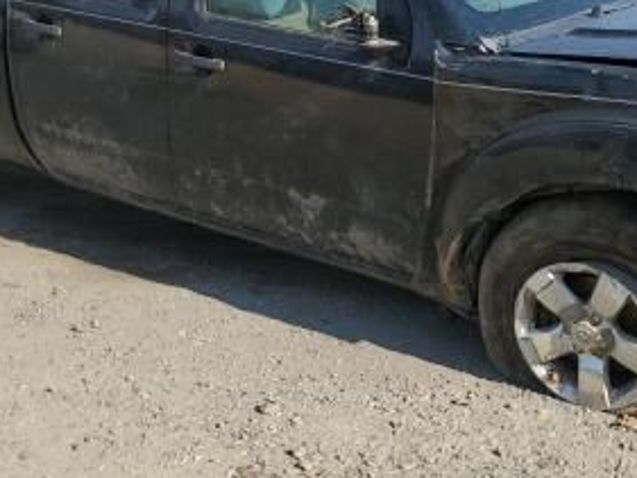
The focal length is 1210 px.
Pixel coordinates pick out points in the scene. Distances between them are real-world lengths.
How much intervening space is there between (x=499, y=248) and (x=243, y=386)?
3.39 ft

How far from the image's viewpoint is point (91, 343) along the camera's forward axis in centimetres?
470

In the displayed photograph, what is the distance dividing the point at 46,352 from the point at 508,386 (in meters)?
1.71

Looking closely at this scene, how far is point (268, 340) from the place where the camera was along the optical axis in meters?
4.65

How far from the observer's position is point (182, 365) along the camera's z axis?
4.47m

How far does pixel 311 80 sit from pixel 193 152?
0.71 meters

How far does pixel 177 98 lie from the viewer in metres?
4.72

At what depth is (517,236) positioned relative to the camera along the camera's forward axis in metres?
3.88

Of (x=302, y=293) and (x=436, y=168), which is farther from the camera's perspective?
(x=302, y=293)

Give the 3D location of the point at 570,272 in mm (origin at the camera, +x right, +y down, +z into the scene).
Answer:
(801, 110, 3837)

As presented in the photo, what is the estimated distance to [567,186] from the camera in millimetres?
3690

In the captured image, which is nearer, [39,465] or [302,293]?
[39,465]

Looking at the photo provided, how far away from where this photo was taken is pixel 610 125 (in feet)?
11.7

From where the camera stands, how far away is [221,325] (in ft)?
15.8

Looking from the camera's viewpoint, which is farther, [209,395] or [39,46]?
[39,46]

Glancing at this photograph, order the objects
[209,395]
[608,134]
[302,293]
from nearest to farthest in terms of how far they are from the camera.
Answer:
[608,134]
[209,395]
[302,293]

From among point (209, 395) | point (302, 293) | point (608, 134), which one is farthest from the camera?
point (302, 293)

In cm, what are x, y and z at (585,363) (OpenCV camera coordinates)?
(86, 40, 390)

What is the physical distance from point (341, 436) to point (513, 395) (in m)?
0.62

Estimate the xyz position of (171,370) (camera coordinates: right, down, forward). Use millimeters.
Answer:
(-519, 463, 4439)

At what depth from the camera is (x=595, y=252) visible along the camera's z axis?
3.73 metres

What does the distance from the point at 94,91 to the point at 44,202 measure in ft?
5.10

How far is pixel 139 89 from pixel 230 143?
504 millimetres
